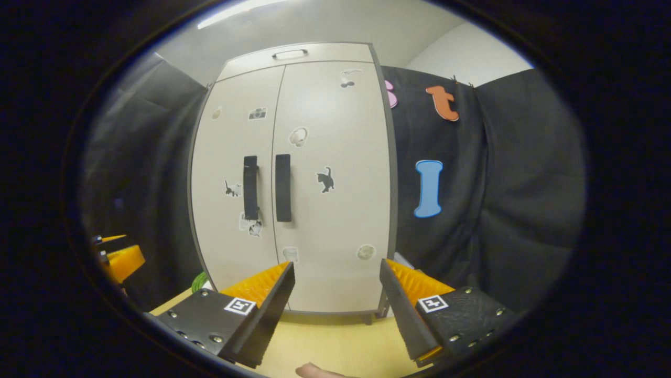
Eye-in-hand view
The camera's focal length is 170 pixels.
- Range to the spot at pixel (x=302, y=279) in mm? A rough figure will do. Digits only.
= 357
- What's the as-the-crow-flies distance from the spot at pixel (x=370, y=155) to the spot at pixel (x=318, y=277) in mm? A rough figure will do. Digits only.
= 339
- Estimate the camera's range to the spot at pixel (x=318, y=277). Answer in mm. A rough figure will do. Digits only.
= 357
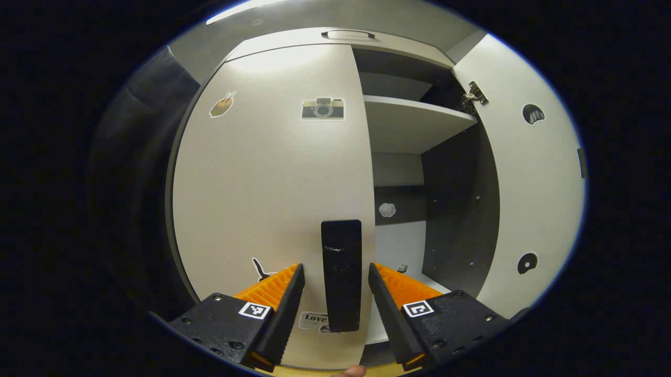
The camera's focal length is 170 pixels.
- Range to the spot at pixel (x=250, y=237) in mm? A rough figure will do. Digits only.
= 146
- What's the as-the-crow-flies distance from the spot at pixel (x=349, y=242) to the spot at pixel (x=250, y=237) in mm? A rough figure will do. Digits only.
= 100
- Estimate the camera's range to the spot at pixel (x=471, y=179). Answer in mm. A rough figure will do. Digits only.
= 252
